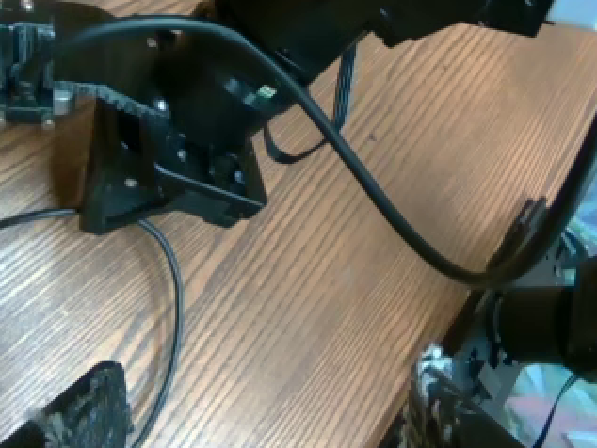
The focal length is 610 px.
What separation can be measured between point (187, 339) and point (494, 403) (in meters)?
0.27

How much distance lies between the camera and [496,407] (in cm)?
51.6

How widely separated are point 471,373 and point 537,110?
0.32m

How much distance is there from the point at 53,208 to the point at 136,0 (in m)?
0.15

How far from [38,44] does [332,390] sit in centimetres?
32.0

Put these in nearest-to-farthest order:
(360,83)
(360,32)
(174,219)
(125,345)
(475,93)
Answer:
(360,32) → (125,345) → (174,219) → (360,83) → (475,93)

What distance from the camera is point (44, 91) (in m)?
0.24

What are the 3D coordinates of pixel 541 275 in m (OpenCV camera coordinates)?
(0.225, 0.047, 0.580)

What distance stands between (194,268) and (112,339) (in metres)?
0.07

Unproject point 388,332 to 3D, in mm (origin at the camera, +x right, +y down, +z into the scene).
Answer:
(71, 85, 497)

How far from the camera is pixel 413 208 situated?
0.53 m

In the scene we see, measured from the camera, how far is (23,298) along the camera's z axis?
0.33m

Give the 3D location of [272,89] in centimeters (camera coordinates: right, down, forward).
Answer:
(-1.1, -5.7, 25.3)

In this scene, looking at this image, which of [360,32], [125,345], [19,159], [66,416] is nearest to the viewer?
[66,416]

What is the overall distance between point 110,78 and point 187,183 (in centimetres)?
5.4

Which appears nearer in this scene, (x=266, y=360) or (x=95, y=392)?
(x=95, y=392)

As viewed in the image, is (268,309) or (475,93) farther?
(475,93)

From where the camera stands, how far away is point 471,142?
595 mm

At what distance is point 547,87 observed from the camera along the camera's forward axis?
0.69 meters

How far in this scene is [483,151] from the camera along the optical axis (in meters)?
0.60

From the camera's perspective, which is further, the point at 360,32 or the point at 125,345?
the point at 125,345

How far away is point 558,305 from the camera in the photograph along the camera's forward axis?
479 millimetres

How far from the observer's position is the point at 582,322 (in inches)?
17.56
